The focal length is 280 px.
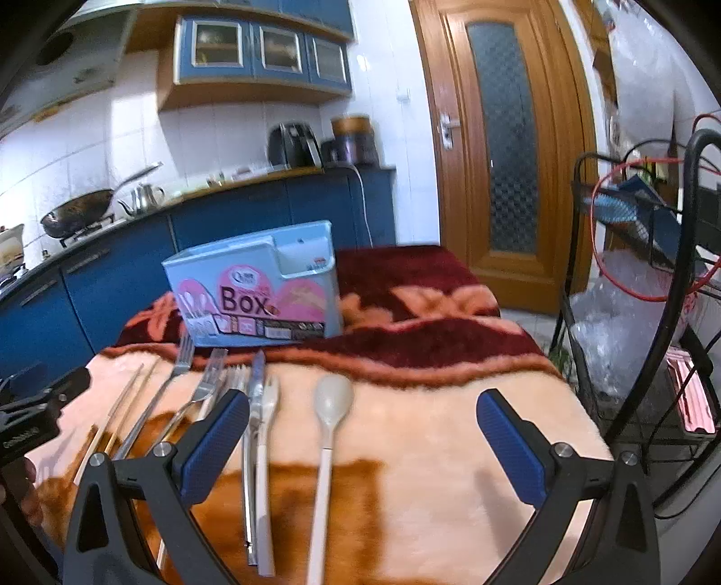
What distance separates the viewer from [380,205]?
1.464 metres

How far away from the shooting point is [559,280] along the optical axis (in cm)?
114.9

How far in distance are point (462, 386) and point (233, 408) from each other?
0.523 feet

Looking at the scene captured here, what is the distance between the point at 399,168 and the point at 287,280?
1470mm

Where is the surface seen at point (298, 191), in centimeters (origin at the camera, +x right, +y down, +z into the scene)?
(-24.9, -47.9, 100.3)

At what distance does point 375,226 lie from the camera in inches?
57.66

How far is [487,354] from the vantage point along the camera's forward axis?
0.218 meters

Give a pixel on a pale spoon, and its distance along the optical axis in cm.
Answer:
(331,432), 16.8 cm

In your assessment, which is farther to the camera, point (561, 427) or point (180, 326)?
point (180, 326)

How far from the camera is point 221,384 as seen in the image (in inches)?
8.52

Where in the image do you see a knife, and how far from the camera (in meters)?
(255, 428), 0.169 meters

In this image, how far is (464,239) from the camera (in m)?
1.342

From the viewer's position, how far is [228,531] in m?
0.103

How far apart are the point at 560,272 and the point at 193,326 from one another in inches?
58.82

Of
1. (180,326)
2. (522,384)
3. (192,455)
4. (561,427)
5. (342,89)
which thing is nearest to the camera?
(192,455)

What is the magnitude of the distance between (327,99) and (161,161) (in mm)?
1080

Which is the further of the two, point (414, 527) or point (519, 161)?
point (519, 161)

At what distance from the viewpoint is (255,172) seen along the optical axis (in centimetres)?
100.2

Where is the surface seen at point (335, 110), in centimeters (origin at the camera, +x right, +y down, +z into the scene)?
(-17.3, -133.1, 146.2)
